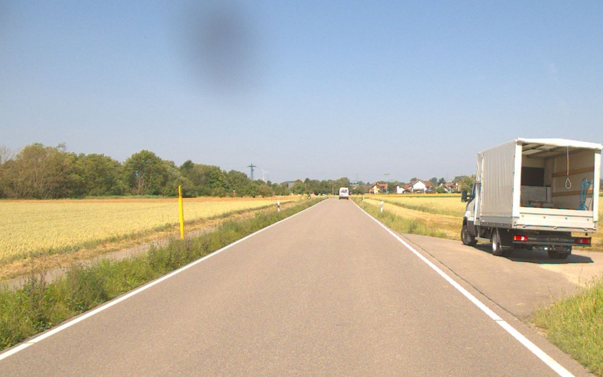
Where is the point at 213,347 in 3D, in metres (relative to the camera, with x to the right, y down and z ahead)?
(-0.87, 1.52, 7.40)

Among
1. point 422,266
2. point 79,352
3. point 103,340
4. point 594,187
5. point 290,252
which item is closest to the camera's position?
point 79,352

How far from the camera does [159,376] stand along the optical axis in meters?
6.33

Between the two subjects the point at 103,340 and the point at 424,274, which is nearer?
the point at 103,340

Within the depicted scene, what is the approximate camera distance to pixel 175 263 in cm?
1634

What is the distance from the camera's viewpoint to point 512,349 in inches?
279

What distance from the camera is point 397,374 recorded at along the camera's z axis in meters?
6.20

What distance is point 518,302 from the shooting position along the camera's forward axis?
10.2m

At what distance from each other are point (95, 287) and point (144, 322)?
2.38 m

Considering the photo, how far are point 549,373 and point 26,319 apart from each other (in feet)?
19.9

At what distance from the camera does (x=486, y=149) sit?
20.7 metres

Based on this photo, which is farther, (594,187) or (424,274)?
(594,187)

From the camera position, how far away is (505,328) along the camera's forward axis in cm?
826

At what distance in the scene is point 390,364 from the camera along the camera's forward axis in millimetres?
6474

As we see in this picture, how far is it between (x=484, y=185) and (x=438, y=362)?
1485 cm

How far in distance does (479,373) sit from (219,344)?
2.74 meters

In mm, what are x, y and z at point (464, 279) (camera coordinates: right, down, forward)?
(2884, 1542, 12790)

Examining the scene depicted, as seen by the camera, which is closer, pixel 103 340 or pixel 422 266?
pixel 103 340

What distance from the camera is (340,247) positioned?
19.8 m

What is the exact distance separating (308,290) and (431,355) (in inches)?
184

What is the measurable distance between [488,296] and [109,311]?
5451mm

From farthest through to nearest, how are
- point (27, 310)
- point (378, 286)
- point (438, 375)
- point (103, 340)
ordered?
point (378, 286) > point (27, 310) > point (103, 340) > point (438, 375)

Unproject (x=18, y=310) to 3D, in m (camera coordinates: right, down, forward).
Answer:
(-3.51, 1.45, 9.38)
